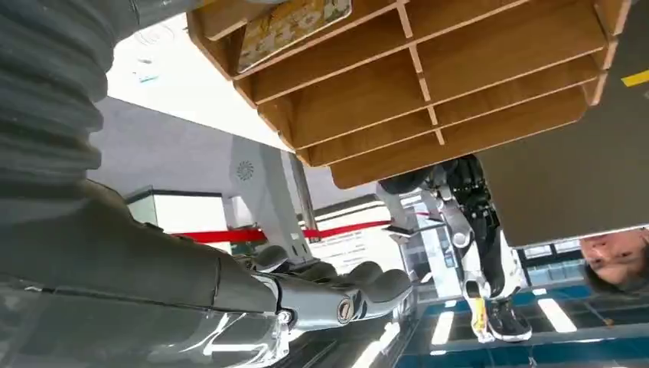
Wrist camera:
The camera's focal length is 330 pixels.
The camera is separated from the spot at [503, 182] by 33cm.
The spot at [484, 226] is at a depth of 185cm.
From the viewpoint of this photo, the spot at [553, 234] is 29cm away.
Of the two, the spot at [283, 217] and the spot at [210, 45], the one nearest the camera is the spot at [210, 45].
The distance separating the spot at [503, 182] and the spot at [550, 80] is roughly 13cm.
The depth of the spot at [550, 80] is 22cm.
